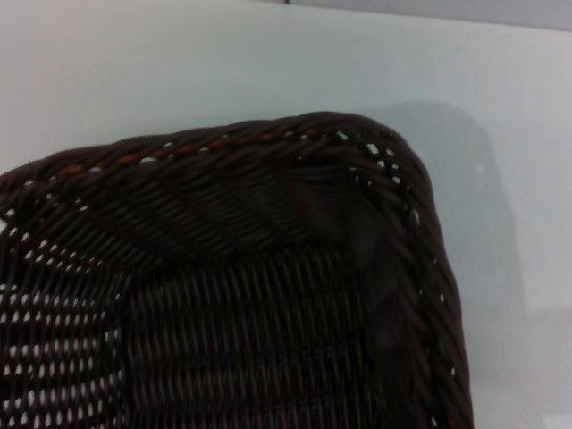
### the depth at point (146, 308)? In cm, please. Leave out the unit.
29.5

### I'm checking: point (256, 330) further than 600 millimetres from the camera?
no

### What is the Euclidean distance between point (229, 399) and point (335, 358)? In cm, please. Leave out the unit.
5.9

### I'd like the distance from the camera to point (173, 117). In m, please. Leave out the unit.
0.318

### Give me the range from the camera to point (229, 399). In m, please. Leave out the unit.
0.278

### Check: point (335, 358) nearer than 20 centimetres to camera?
no

